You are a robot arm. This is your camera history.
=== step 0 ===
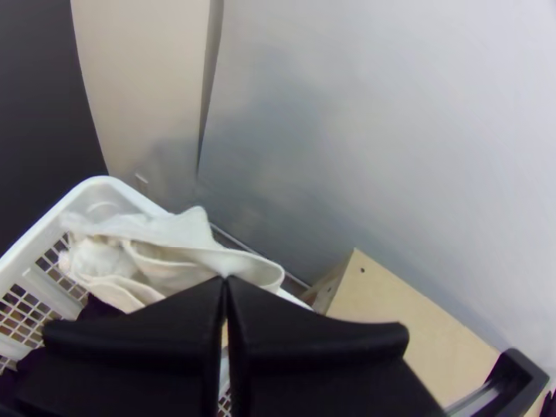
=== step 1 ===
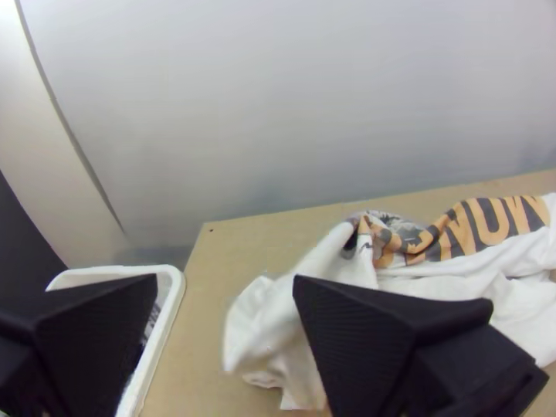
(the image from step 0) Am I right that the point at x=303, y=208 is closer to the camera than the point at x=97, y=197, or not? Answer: nope
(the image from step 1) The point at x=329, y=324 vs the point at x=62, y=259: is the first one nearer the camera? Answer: yep
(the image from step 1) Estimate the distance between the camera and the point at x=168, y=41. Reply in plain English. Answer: Its depth is about 43.1 centimetres.
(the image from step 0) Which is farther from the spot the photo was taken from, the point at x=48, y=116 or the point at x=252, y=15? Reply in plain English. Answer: The farther one is the point at x=48, y=116.
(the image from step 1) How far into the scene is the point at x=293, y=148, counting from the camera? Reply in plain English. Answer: Close to 56.0 centimetres.
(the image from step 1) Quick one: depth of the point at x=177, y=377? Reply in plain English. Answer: 25.7 centimetres, roughly.
